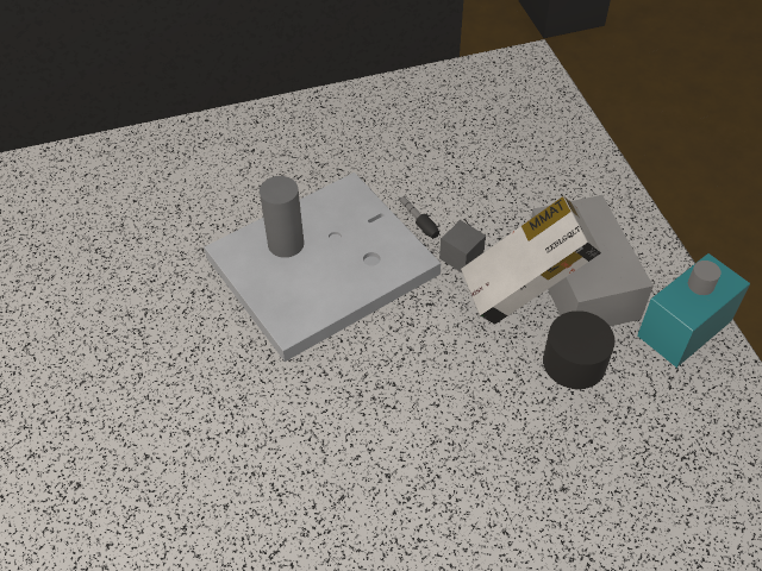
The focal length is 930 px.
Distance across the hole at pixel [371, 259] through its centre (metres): 0.015
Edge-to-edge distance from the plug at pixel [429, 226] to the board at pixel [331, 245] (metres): 0.014
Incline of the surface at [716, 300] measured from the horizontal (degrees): 2
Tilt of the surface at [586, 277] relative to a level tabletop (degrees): 0
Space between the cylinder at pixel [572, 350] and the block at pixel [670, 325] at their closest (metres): 0.035
